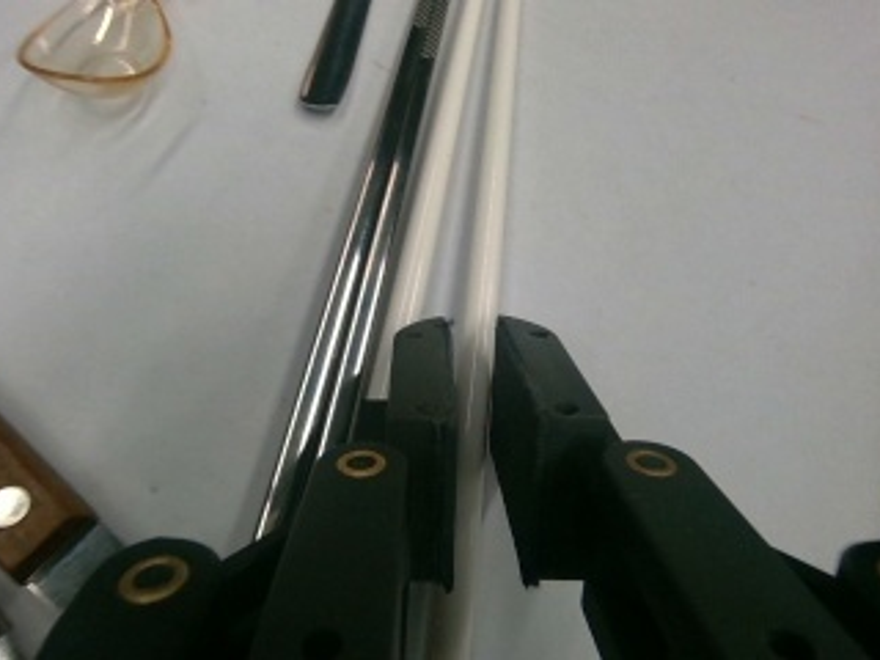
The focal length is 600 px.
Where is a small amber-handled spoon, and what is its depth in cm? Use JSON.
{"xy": [97, 48], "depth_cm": 13.1}
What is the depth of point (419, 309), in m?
0.11
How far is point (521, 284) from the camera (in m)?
0.12
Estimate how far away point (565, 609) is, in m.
0.10
